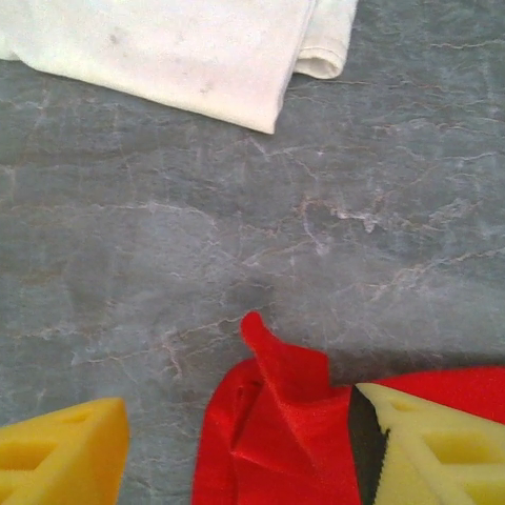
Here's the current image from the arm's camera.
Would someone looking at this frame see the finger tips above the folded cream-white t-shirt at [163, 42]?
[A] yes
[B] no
B
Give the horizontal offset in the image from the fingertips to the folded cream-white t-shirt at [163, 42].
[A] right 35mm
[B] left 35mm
B
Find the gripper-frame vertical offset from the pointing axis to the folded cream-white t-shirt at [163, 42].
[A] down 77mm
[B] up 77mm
B
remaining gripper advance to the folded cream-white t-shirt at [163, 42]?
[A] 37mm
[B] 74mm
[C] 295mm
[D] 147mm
D
